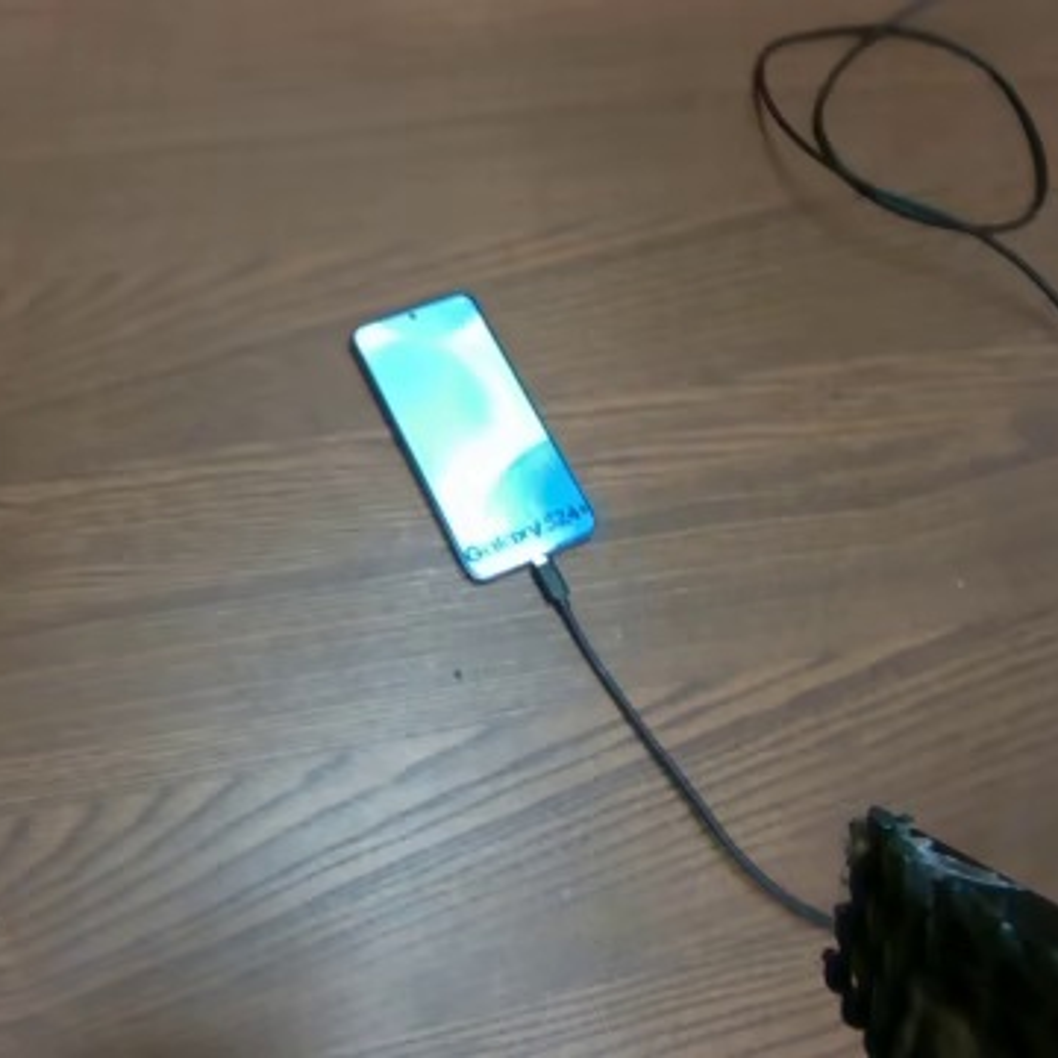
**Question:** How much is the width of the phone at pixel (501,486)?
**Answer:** Maybe 7.3 cm.

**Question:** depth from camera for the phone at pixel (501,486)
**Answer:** It's 49.5 cm away.

